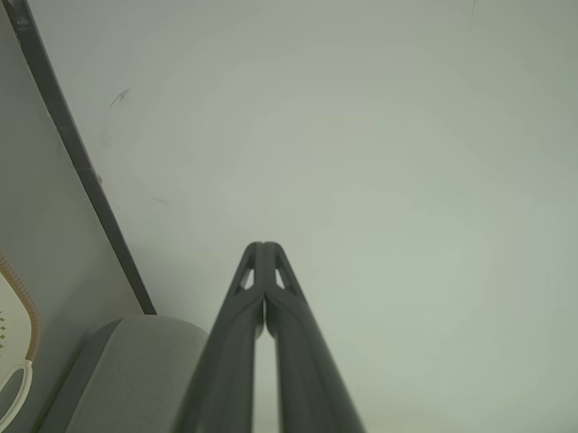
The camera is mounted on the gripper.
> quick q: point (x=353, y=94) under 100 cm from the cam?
yes
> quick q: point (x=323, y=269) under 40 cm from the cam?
no
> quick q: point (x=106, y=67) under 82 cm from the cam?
yes
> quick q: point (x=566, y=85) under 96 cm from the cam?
yes
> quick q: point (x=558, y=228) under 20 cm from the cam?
no
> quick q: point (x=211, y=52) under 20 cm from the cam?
no
